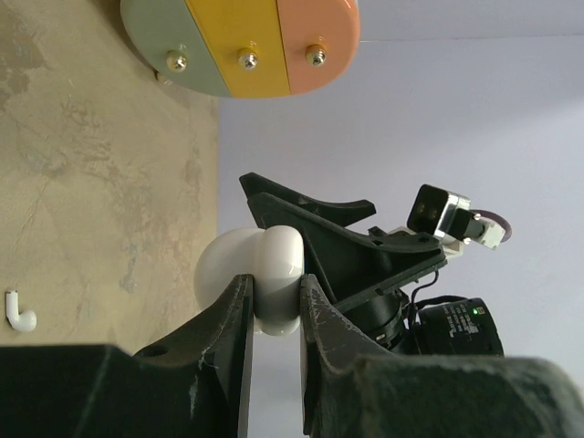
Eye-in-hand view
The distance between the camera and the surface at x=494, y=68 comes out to 77.8 cm.
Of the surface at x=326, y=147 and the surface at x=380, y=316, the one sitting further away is the surface at x=326, y=147.
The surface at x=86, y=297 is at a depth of 32.3 cm.
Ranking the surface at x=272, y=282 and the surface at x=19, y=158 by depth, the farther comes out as the surface at x=19, y=158.
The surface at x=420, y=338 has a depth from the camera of 28.5 cm.
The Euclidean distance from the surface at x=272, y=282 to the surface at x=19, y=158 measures 22.9 cm.
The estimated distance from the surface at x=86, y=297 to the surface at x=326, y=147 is 57.0 cm.
